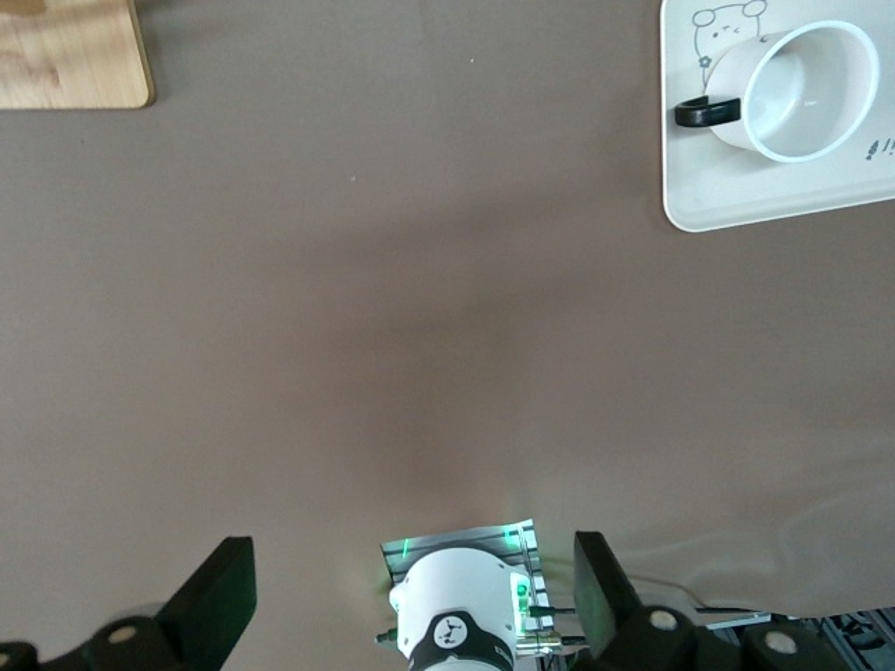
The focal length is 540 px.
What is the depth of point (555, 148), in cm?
48.5
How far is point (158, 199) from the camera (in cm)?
49.6
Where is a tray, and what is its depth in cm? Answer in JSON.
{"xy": [719, 185], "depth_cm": 49.8}
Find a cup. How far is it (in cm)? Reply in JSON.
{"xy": [793, 90], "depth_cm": 46.6}
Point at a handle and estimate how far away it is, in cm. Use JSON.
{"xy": [697, 112], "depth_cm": 41.1}
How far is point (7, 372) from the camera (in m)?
0.569
